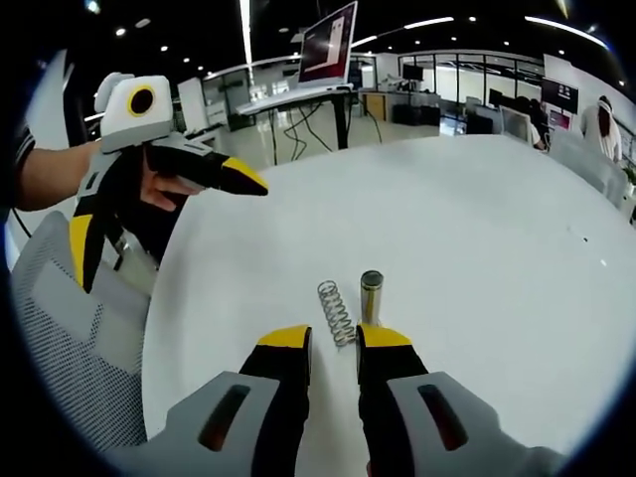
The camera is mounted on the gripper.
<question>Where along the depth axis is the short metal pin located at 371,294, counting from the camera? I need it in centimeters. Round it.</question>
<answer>10 centimeters.</answer>
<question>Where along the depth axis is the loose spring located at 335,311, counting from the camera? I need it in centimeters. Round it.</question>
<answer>15 centimeters.</answer>
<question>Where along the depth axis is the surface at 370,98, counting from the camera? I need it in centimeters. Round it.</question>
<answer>395 centimeters.</answer>
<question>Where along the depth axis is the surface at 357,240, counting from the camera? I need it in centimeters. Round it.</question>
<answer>21 centimeters.</answer>
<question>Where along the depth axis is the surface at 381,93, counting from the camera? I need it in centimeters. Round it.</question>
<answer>379 centimeters.</answer>
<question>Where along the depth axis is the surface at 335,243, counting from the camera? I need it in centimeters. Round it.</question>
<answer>21 centimeters.</answer>
